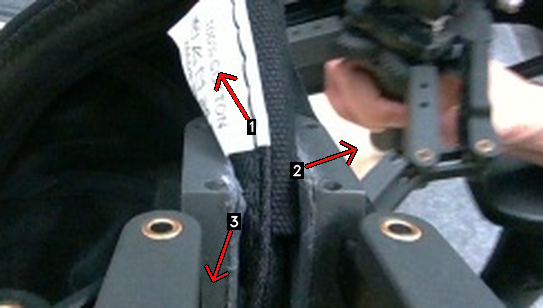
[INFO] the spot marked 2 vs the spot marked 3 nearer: The spot marked 3
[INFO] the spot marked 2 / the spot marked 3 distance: 306 millimeters
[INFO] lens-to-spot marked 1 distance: 92 millimeters
